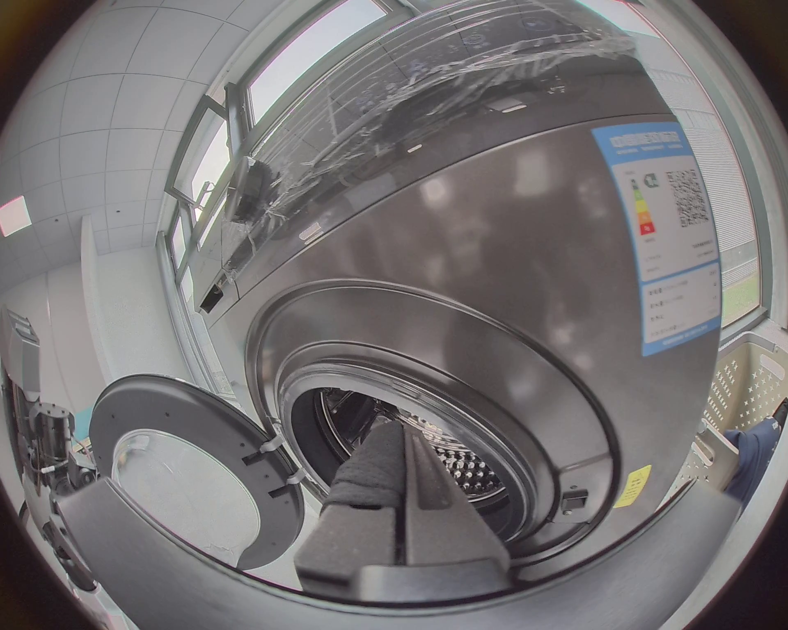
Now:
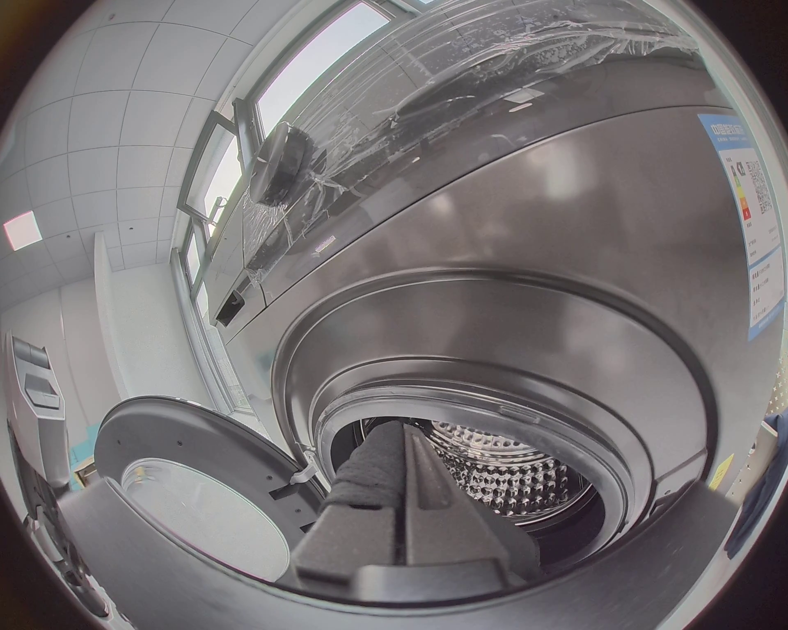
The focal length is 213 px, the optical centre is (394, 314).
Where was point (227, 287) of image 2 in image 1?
[209, 281]
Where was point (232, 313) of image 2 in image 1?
[214, 301]
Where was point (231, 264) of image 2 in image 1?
[212, 262]
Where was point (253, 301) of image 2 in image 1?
[229, 294]
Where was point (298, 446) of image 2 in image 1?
[269, 419]
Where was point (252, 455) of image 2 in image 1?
[228, 425]
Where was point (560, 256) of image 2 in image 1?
[421, 273]
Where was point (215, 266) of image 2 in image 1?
[200, 261]
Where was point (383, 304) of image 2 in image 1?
[316, 302]
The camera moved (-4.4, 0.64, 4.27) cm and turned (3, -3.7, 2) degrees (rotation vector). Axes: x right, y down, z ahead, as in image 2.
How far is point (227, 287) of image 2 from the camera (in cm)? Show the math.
In image 1: (209, 281)
Lens distortion: too large to triangulate
Depth by eye: about 20.2 cm
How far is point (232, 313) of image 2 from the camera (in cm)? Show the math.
In image 1: (214, 301)
Lens distortion: too large to triangulate
Depth by eye: about 23.0 cm
